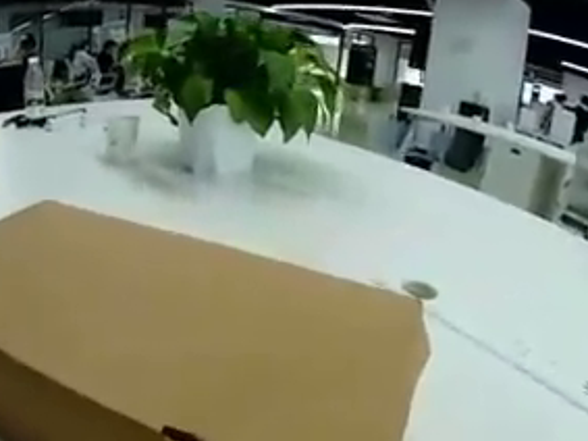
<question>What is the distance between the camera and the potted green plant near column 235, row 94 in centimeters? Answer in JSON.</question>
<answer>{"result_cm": 64}</answer>
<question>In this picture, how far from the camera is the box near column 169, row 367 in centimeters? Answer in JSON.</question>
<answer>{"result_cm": 17}</answer>
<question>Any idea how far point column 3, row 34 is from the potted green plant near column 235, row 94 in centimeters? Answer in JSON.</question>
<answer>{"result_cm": 643}</answer>
